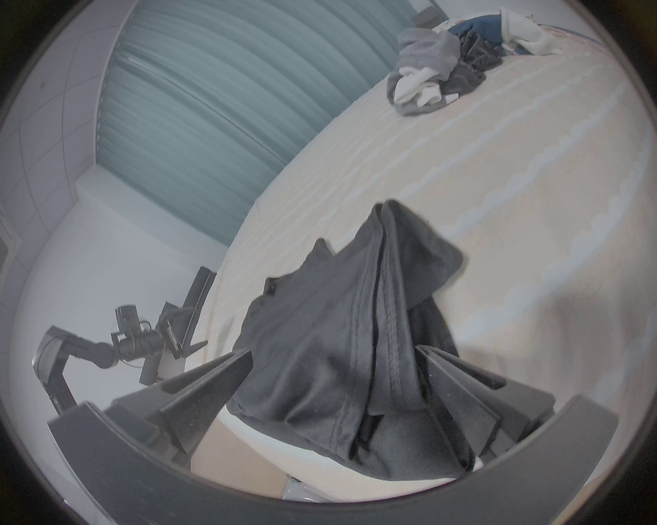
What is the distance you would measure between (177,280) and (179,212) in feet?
2.969

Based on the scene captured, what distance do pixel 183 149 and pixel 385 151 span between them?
208.9 centimetres

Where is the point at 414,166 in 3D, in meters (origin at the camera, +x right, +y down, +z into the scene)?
(0.109, -0.122, 0.194)

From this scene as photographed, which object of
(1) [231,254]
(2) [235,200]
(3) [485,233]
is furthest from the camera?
(2) [235,200]

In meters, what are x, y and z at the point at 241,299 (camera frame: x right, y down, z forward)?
(-0.220, 0.093, 0.417)

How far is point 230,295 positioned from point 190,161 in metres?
1.825

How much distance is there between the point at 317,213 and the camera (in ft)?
1.089

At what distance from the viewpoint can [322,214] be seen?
31.0cm

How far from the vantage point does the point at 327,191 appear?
1.148 feet

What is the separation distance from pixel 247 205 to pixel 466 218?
84.00 inches

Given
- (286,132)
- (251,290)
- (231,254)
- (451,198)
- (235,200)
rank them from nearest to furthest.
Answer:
(451,198) < (251,290) < (231,254) < (286,132) < (235,200)

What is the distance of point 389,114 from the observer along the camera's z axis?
0.337m

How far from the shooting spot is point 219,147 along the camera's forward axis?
132.4 centimetres

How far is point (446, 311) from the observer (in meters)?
0.104

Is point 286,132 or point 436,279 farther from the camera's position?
point 286,132

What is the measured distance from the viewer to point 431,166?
0.173 m

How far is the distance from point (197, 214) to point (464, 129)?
2621 mm

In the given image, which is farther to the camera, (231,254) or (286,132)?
(286,132)

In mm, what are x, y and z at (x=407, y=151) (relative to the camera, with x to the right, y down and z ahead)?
(114, -162, 220)

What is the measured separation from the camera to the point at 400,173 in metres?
0.208

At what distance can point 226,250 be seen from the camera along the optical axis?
2399 mm

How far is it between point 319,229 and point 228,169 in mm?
1800

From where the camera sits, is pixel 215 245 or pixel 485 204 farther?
pixel 215 245
